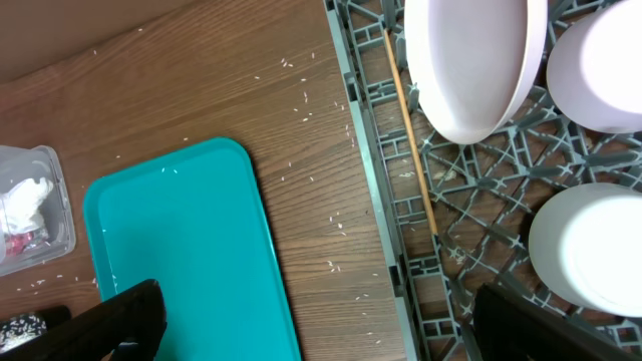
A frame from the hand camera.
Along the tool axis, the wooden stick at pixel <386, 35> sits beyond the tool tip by 345 mm.
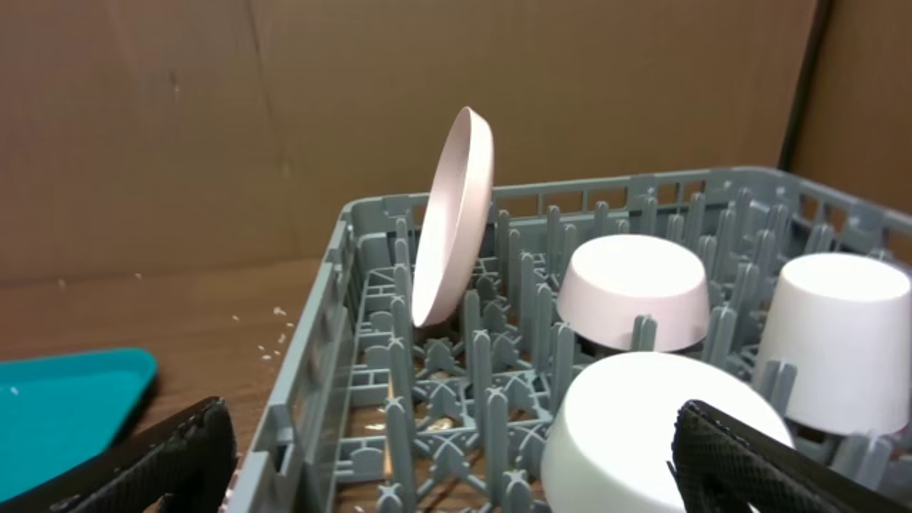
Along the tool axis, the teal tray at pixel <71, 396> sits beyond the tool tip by 230 mm.
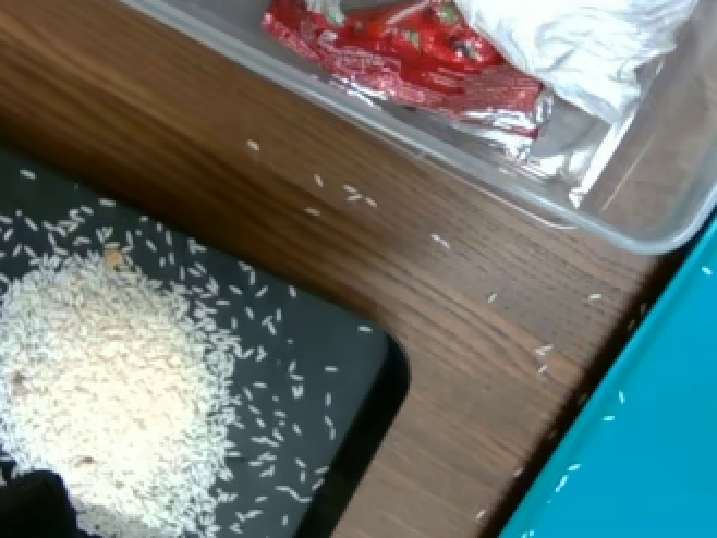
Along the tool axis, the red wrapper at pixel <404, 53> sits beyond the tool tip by 235 mm.
